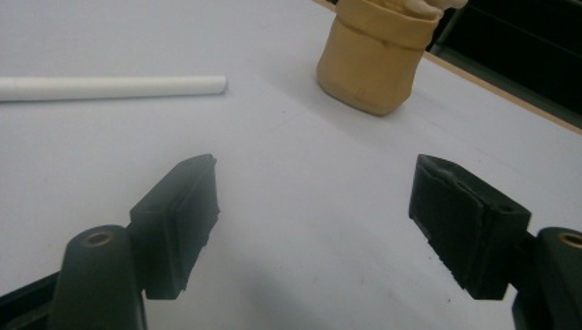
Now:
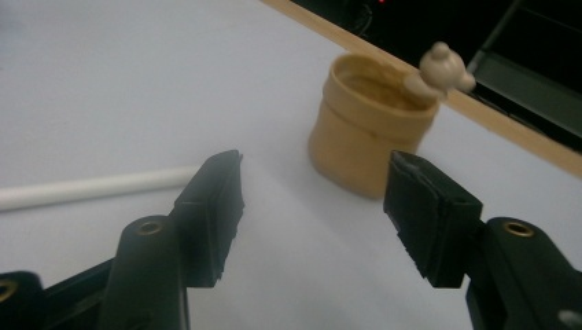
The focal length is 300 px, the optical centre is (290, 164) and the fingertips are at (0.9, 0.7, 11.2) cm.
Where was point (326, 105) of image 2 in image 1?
[339, 23]
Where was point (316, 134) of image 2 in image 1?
[327, 54]
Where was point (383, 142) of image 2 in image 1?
[393, 49]
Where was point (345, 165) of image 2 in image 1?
[356, 79]
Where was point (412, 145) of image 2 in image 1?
[417, 55]
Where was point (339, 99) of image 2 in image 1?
[355, 12]
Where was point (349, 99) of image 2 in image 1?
[365, 9]
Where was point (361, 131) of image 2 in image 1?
[374, 40]
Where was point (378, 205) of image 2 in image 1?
[387, 123]
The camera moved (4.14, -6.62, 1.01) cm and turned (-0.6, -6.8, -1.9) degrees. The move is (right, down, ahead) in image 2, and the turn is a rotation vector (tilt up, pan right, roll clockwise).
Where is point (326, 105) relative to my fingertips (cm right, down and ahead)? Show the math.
Match in image 1: (339, 23)
Lens distortion: small
Corrected for the turn = (339, 23) rotated by (0.6, 6.8, 1.9) degrees = (382, 17)
Disparity in y = 17 - 105 = -88 px
Pixels from centre = 17 - 164 = -147 px
Depth = (focal length * move down - pixels from centre * move ahead) / disparity = (300 * (-6.62) - (-147) * 1.01) / (-88) = (-1986 - (-148.47)) / (-88) = -1837.53 / (-88) = 20.9 cm
Right of the camera = (x - centre x) * depth / focal length = (326 - 290) * 20.9 / 300 = 2.5 cm
Down from the camera = (y - centre y) * depth / focal length = (105 - 164) * 20.9 / 300 = -4.1 cm
Offset = (right, down, depth) - fingertips = (2.5, -4.1, 20.9) - (0.9, 0.7, 11.2) = (1.6, -4.8, 9.7) cm
Would closing now pinch that exact spot? no
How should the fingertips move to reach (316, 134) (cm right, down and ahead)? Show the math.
Match in image 1: (327, 54)
Lens distortion: small
Corrected for the turn = (327, 54) rotated by (0.6, 6.8, 1.9) degrees = (368, 50)
Disparity in y = 50 - 134 = -84 px
Pixels from centre = 50 - 164 = -114 px
Depth = (focal length * move down - pixels from centre * move ahead) / disparity = (300 * (-6.62) - (-114) * 1.01) / (-84) = (-1986 - (-115.14)) / (-84) = -1870.86 / (-84) = 22.3 cm
Right of the camera = (x - centre x) * depth / focal length = (316 - 290) * 22.3 / 300 = 1.9 cm
Down from the camera = (y - centre y) * depth / focal length = (134 - 164) * 22.3 / 300 = -2.2 cm
Offset = (right, down, depth) - fingertips = (1.9, -2.2, 22.3) - (0.9, 0.7, 11.2) = (1.0, -2.9, 11.1) cm
Would closing now pinch that exact spot? no
